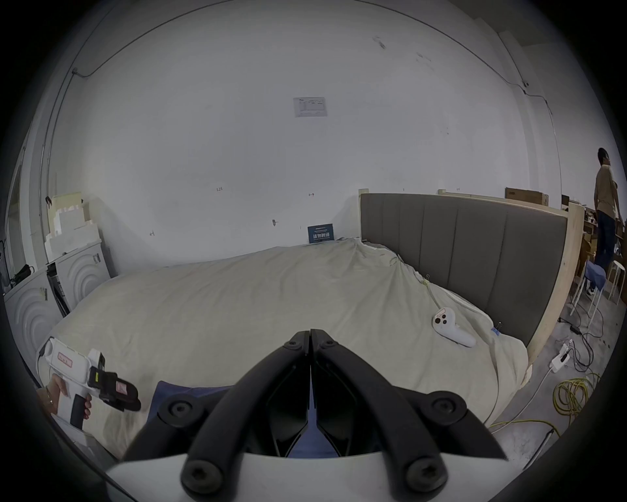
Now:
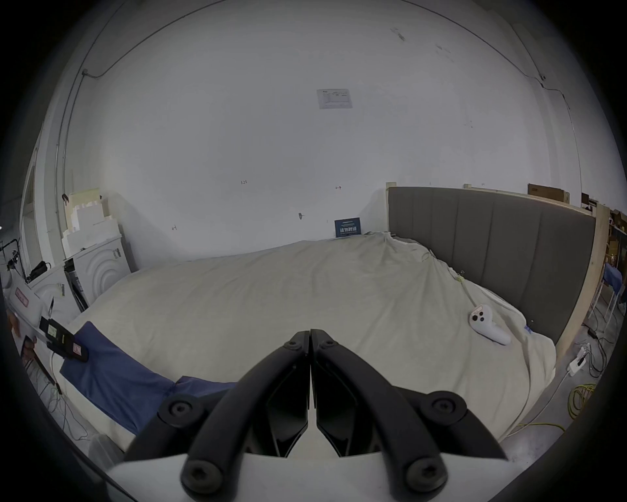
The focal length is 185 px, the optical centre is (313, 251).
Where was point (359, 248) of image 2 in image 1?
[330, 253]
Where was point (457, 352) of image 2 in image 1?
[417, 354]
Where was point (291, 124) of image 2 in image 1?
[266, 131]
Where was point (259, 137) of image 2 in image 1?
[235, 144]
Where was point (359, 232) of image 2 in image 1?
[331, 238]
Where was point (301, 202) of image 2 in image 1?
[274, 209]
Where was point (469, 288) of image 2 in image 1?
[434, 291]
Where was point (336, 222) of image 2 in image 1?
[309, 228]
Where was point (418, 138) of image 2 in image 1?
[392, 145]
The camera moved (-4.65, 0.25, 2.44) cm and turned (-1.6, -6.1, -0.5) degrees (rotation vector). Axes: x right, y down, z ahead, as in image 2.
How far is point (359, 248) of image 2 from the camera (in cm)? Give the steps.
Same point in image 1: (330, 253)
Lens distortion: small
With the camera's turn undone = (330, 253) rotated by (1.6, 6.1, 0.5) degrees = (350, 248)
Parallax in x = 350 - 359 = -9 px, too small to triangulate
Depth by eye ~ 92.7 cm
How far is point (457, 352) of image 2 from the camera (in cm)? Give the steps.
Same point in image 1: (417, 354)
Lens distortion: too large to triangulate
Depth by eye ~ 27.5 cm
